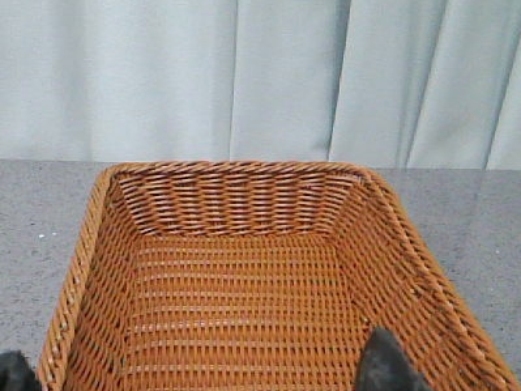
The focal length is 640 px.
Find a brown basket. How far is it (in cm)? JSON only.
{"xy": [227, 290], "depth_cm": 49.5}
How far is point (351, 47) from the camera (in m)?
0.667
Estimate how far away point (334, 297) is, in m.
0.490
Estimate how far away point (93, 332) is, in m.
0.389
